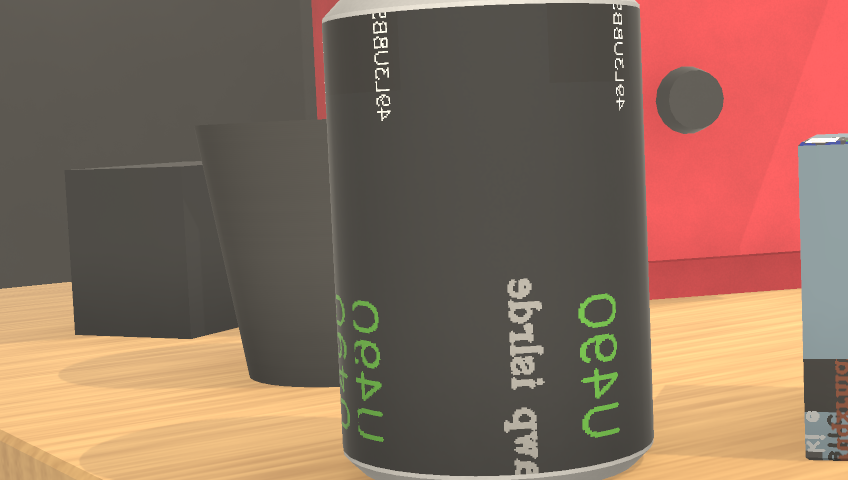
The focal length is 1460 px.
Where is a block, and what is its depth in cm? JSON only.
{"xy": [146, 253], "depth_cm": 58.5}
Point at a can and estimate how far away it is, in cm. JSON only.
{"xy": [489, 237], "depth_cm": 30.9}
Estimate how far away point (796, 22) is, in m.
0.63
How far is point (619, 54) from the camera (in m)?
0.32
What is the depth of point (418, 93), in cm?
31.0
